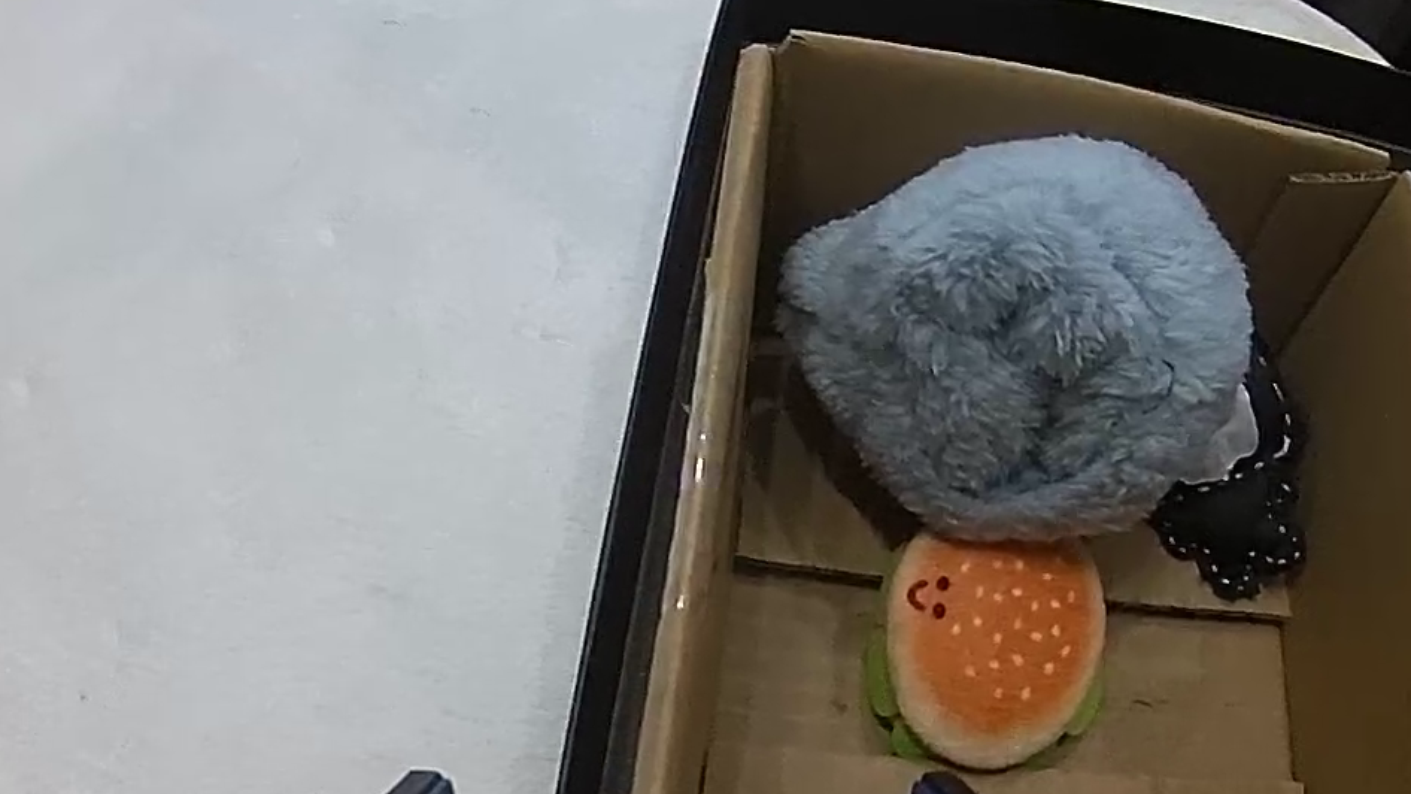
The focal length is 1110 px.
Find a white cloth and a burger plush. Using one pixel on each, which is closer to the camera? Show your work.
White cloth: at (87, 426), depth ≈ 28.5 cm
Burger plush: at (982, 667), depth ≈ 21.2 cm
Comparison: 21.2 < 28.5
Closer to the camera: burger plush
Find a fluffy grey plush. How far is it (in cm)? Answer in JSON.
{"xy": [1023, 330], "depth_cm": 18.3}
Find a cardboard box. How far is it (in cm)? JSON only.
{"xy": [1371, 708], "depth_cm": 19.5}
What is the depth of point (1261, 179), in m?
0.210
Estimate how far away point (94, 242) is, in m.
0.323
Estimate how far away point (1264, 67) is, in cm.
31.9
